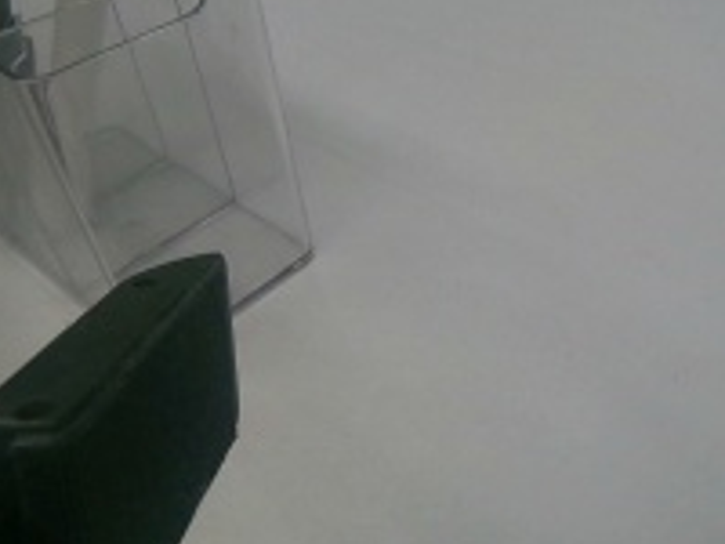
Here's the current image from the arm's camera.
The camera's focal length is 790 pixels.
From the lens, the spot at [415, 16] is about 36.9 cm away.
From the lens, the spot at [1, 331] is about 24.1 cm away.
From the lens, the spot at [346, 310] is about 22.9 cm away.
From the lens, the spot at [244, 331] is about 22.8 cm away.
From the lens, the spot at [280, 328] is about 22.8 cm away.
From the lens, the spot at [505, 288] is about 22.7 cm away.
